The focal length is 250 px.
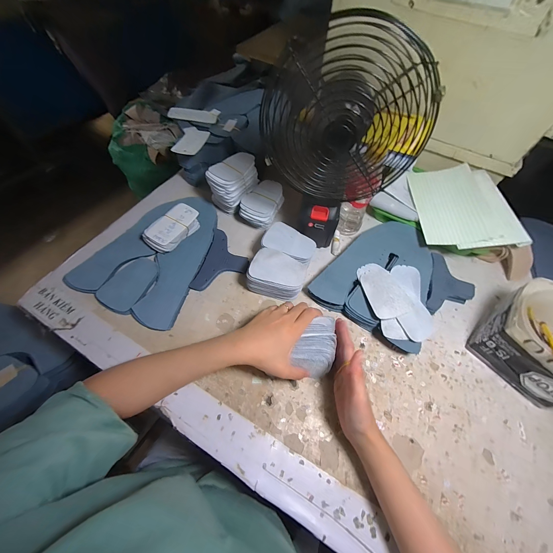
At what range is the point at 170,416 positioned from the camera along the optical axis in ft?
1.159

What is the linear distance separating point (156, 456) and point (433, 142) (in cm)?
86.1

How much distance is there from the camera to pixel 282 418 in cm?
35.9

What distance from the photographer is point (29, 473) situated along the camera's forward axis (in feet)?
0.627

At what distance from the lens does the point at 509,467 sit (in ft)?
1.113

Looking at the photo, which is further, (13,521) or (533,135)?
(533,135)

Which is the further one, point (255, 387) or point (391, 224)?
point (391, 224)

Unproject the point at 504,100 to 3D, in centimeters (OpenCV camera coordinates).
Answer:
(41.4, -31.9, 44.9)

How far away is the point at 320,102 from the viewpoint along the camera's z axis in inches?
11.07

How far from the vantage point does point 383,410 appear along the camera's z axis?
1.214 feet

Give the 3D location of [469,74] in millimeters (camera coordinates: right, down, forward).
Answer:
(348, -364, 446)

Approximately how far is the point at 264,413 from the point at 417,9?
2.320ft

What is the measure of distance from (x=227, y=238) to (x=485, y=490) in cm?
55.7

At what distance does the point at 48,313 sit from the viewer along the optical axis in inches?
16.59

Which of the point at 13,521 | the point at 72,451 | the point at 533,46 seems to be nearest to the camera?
the point at 13,521

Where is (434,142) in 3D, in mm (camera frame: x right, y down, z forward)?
(347, -295, 542)

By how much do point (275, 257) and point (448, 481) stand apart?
1.301 feet

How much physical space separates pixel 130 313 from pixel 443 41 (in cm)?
72.5

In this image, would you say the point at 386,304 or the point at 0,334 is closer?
the point at 386,304

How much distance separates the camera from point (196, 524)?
9.05 inches

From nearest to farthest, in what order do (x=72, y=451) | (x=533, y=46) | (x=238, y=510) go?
(x=72, y=451) → (x=238, y=510) → (x=533, y=46)

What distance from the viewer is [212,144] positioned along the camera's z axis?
0.525 metres

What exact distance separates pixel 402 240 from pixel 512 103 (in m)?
0.299
